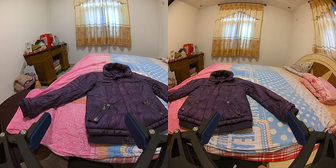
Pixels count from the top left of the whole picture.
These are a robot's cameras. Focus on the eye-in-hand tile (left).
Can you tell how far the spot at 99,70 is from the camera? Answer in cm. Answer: ~74.9 cm.
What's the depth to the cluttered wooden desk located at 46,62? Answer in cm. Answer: ~160.2 cm.
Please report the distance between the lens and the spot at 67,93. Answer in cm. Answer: ~44.8 cm.
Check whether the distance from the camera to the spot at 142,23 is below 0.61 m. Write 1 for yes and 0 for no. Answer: 0
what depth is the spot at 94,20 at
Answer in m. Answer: ~1.778 m.
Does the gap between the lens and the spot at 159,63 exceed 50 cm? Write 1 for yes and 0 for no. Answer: 1
